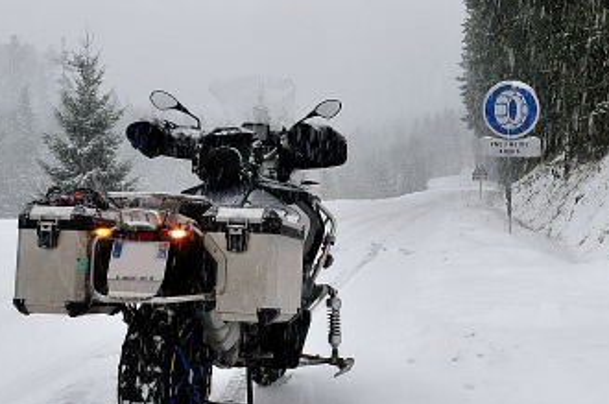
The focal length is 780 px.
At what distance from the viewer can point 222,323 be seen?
3955 mm

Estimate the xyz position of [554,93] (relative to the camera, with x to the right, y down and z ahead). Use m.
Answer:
(5.89, -2.61, 18.54)

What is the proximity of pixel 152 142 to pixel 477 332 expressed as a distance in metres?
3.41

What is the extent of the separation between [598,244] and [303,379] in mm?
8318

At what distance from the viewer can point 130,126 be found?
4.53 m

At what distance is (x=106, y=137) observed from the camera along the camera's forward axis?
25.2 m

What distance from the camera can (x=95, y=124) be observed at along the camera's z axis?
25210mm

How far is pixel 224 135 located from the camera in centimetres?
450

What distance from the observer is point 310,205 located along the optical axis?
489 centimetres

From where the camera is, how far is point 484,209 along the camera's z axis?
2413cm

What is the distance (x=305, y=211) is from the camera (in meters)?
4.84

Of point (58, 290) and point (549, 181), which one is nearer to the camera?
point (58, 290)

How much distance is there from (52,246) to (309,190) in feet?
5.97

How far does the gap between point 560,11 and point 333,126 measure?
1348cm

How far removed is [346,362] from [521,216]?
56.7ft

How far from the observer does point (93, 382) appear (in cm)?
555

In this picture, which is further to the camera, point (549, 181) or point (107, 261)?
point (549, 181)

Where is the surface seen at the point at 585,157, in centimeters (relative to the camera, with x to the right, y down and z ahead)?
(612, -101, 1729)

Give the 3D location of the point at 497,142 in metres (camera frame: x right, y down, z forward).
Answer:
(3.41, -1.08, 13.97)

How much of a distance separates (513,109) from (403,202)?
60.0ft
